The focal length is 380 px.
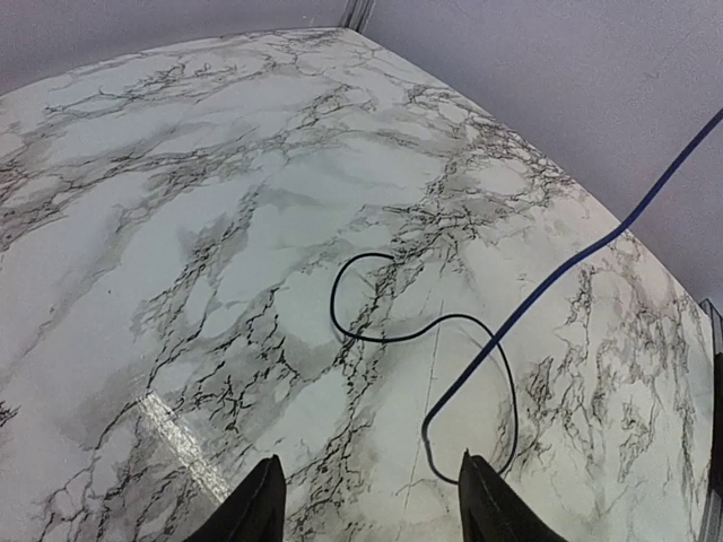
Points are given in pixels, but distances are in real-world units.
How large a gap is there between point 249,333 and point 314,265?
5.8 centimetres

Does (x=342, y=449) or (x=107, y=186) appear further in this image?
(x=107, y=186)

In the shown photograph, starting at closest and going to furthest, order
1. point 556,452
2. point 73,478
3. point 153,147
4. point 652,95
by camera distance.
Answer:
point 73,478
point 556,452
point 153,147
point 652,95

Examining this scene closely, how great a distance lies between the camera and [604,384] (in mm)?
235

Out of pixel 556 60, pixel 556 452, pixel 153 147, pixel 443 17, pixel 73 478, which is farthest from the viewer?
pixel 443 17

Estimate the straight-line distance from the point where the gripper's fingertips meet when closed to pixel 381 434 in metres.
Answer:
0.080

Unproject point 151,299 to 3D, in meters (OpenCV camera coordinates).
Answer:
(-0.110, 0.011, 0.172)

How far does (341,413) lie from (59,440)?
0.133 m

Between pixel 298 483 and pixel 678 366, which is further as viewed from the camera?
pixel 678 366

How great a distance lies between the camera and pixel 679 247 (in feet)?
1.342

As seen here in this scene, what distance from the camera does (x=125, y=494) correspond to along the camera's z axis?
4.60 inches

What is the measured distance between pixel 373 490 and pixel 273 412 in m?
0.057

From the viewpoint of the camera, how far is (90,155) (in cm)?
21.3

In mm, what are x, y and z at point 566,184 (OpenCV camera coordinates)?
(241, -115, 413)

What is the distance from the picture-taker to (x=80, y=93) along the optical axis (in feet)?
0.819

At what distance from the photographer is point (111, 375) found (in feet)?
0.470

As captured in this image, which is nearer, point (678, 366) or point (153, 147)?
point (153, 147)

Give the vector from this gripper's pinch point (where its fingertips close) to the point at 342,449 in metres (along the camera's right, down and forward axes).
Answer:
(-0.013, 0.024, 0.067)

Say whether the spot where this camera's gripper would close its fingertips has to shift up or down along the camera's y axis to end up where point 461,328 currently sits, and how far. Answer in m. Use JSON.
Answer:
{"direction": "up", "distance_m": 0.023}

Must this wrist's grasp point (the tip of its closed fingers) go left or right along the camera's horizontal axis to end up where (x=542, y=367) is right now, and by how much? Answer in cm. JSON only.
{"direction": "right", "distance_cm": 11.2}

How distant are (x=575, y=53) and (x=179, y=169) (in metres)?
0.486

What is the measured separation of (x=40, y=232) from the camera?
0.167 meters

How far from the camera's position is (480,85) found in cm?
49.8

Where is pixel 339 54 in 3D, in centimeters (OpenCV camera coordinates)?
(-3.7, -28.8, 43.3)

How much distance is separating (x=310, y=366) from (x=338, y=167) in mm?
162

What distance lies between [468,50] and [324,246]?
445 millimetres

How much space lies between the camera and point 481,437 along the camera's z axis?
184mm
